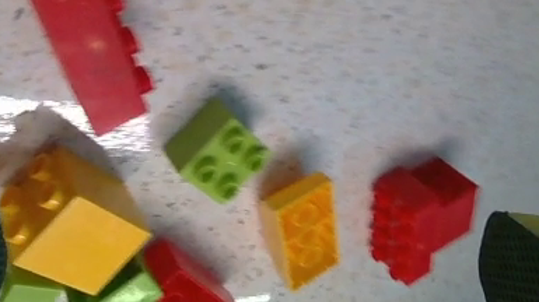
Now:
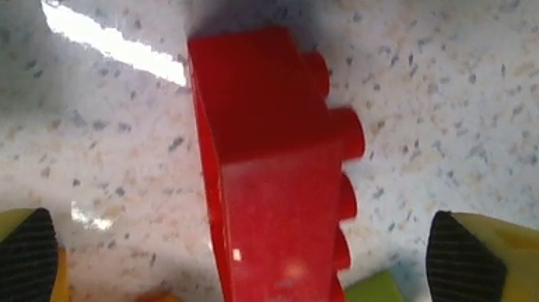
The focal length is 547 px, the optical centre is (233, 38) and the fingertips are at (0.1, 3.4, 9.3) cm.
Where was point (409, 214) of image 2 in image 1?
[209, 46]
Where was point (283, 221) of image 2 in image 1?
[72, 6]
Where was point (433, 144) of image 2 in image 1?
out of view
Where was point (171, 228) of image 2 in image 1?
[39, 84]
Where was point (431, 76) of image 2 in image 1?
out of view
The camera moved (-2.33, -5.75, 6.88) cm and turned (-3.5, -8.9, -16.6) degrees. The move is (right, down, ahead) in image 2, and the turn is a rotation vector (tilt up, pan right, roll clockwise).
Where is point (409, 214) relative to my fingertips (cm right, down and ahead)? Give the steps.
In image 1: (209, 46)
Lens distortion: small
Corrected for the turn = (209, 46) rotated by (3.5, 8.9, 16.6) degrees = (297, 18)
Shift in y = 18 − 214 = -196 px
Pixels from centre = 18 − 38 = -20 px
Depth = (focal length × move down − pixels from centre × move ahead) / shift = (547 × (-5.75) − (-20) × 6.88) / (-196) = (-3145.25 − (-137.6)) / (-196) = -3007.65 / (-196) = 15.3 cm
Right of the camera = (x − centre x) × depth / focal length = (409 − 233) × 15.3 / 547 = 4.9 cm
Down from the camera = (y − centre y) × depth / focal length = (214 − 38) × 15.3 / 547 = 4.9 cm
From the fingertips = (right, down, depth) − fingertips = (4.9, 4.9, 15.3) − (0.1, 3.4, 9.3) = (4.8, 1.5, 6.0) cm
Would closing now pinch that exact spot? no
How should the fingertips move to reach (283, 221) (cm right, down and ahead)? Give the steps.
In image 1: (72, 6)
Lens distortion: small
Corrected for the turn = (72, 6) rotated by (3.5, 8.9, 16.6) degrees = (179, -57)
Shift in y = -57 − 221 = -278 px
Pixels from centre = -57 − 38 = -95 px
Depth = (focal length × move down − pixels from centre × move ahead) / shift = (547 × (-5.75) − (-95) × 6.88) / (-278) = (-3145.25 − (-653.6)) / (-278) = -2491.65 / (-278) = 9.0 cm
Right of the camera = (x − centre x) × depth / focal length = (283 − 233) × 9.0 / 547 = 0.8 cm
Down from the camera = (y − centre y) × depth / focal length = (221 − 38) × 9.0 / 547 = 3.0 cm
From the fingertips = (right, down, depth) − fingertips = (0.8, 3.0, 9.0) − (0.1, 3.4, 9.3) = (0.7, -0.4, -0.3) cm
Would closing now pinch that exact spot? yes
